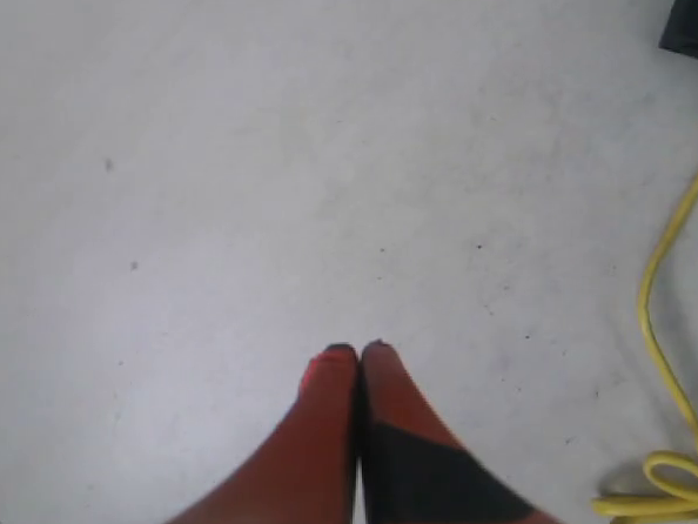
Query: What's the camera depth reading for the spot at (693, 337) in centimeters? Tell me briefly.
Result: Maybe 26.8 centimeters.
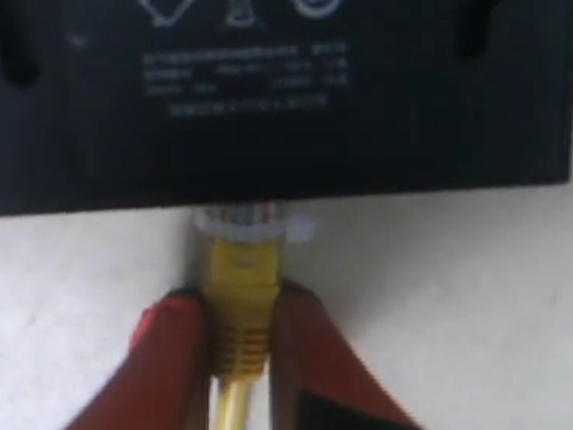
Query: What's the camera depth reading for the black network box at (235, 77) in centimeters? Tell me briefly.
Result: Maybe 8.7 centimeters.
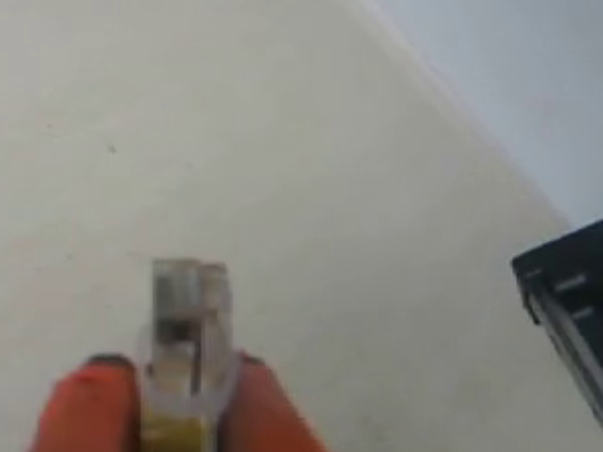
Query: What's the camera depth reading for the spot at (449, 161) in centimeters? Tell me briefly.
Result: Maybe 73.8 centimeters.
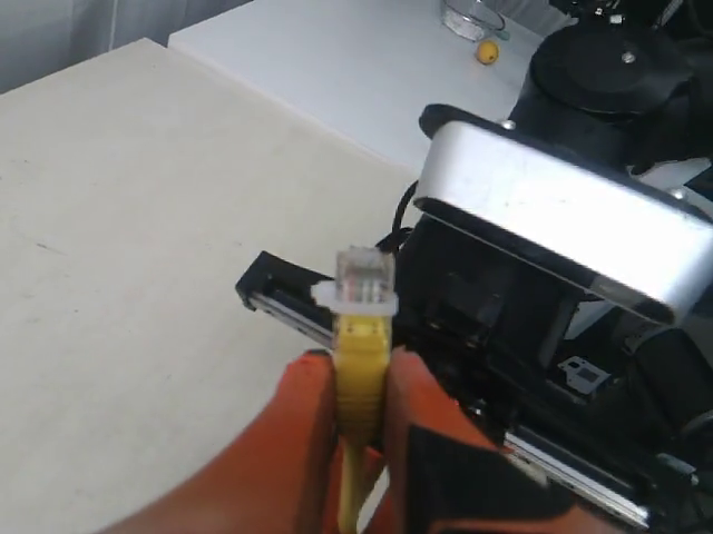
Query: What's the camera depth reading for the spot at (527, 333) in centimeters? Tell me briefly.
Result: Maybe 21.1 centimeters.
